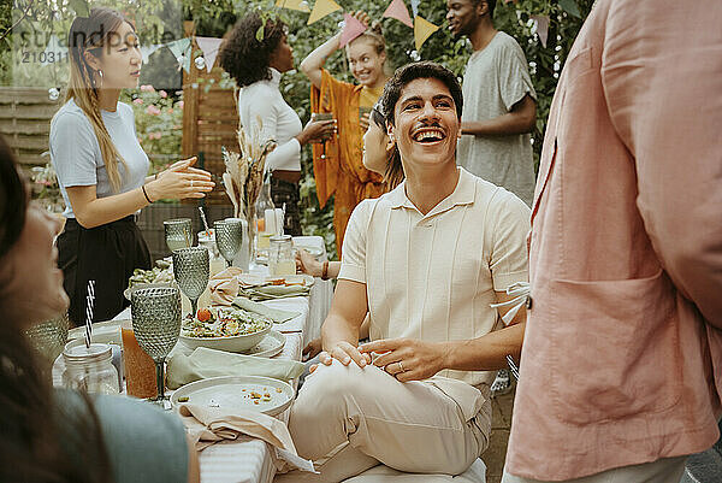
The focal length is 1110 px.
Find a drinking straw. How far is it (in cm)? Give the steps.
Location: (89, 312)
Opposite edges: (87, 347), (92, 281)
Span in pixels = sqrt((92 - 87)**2 + (347 - 281)**2) = 66 px
Physical span ~ 11.0 cm
Distance = focal length * physical span / span in pixels = 1110 * 11.0 / 66 = 185.0 cm
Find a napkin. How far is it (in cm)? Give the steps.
Location: (225, 366)
Opposite edges: (167, 367), (303, 366)
Span in pixels = sqrt((303 - 167)**2 + (367 - 366)**2) = 136 px
Physical span ~ 24.1 cm
Distance = focal length * physical span / span in pixels = 1110 * 24.1 / 136 = 196.7 cm
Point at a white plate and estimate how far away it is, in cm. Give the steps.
Location: (237, 394)
Opposite edges: (173, 393), (293, 395)
Span in pixels = sqrt((293 - 173)**2 + (395 - 393)**2) = 120 px
Physical span ~ 20.1 cm
Distance = focal length * physical span / span in pixels = 1110 * 20.1 / 120 = 185.9 cm
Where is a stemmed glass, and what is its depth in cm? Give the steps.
Location: (157, 328)
Opposite edges: (154, 288), (164, 407)
Span in pixels = sqrt((164 - 154)**2 + (407 - 288)**2) = 119 px
Physical span ~ 19.2 cm
Distance = focal length * physical span / span in pixels = 1110 * 19.2 / 119 = 179.1 cm
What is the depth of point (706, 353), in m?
1.59
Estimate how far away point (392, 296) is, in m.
2.32
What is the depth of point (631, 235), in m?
1.57
